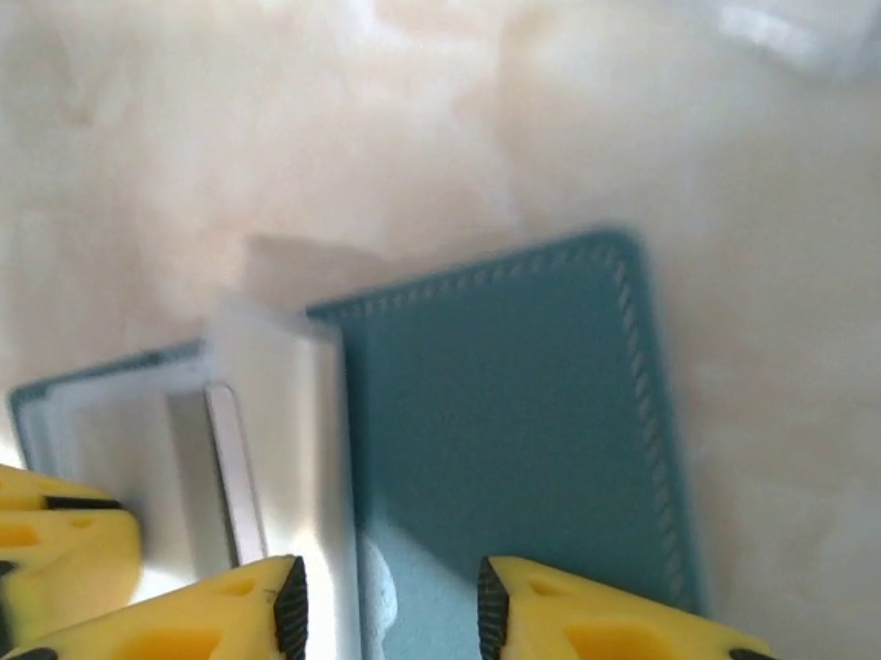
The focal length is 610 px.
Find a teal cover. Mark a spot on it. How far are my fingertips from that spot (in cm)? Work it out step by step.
Where the fingertips would meet: at (394, 586), depth ≈ 9.3 cm
Teal cover: at (514, 432), depth ≈ 9.5 cm
Ahead = object depth − fingertip depth = 9.5 − 9.3 = 0.2 cm
Right of the fingertips ≈ 1.9 cm
Down from the fingertips ≈ -2.4 cm
Total distance = √(ahead² + right² + down²) = √(0.2² + 1.9² + (-2.4)²) = 3.1 cm
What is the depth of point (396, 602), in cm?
11.0
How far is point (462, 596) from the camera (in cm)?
10.3
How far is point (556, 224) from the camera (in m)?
0.091
